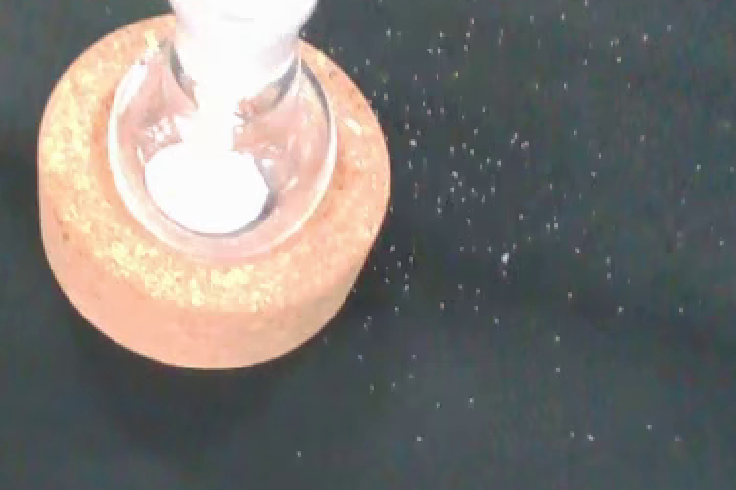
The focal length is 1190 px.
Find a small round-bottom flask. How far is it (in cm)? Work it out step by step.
Pixel: (220, 124)
Endpoints: (127, 75), (334, 153)
Size in pixels = √((334 - 127)² + (153 - 75)²) = 221 px
Actual size ≈ 4.8 cm
Depth = focal length × actual size / size in pixels = 1190 × 4.8 / 221 = 25.8 cm
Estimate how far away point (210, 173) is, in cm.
25.4
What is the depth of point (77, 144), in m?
0.26
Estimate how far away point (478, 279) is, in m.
0.30
